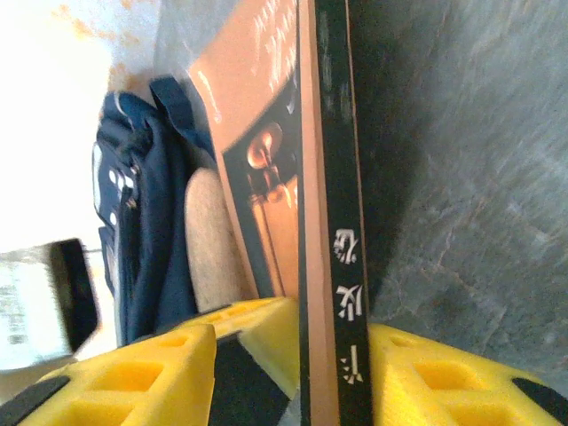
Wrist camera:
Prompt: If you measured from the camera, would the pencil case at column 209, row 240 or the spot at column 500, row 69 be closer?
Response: For the pencil case at column 209, row 240 versus the spot at column 500, row 69, closer to the camera is the spot at column 500, row 69.

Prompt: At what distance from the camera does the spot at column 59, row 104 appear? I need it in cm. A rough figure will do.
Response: The estimated depth of the spot at column 59, row 104 from the camera is 48 cm.

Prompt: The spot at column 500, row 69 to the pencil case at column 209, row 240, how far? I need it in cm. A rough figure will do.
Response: The spot at column 500, row 69 and the pencil case at column 209, row 240 sit about 17 cm from each other.

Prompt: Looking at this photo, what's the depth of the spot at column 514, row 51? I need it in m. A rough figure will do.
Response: The spot at column 514, row 51 is at a depth of 0.10 m.

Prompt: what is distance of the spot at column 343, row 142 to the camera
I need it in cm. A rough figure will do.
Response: Looking through the camera, the spot at column 343, row 142 is about 9 cm away.

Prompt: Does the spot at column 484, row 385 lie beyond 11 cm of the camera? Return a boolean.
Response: False

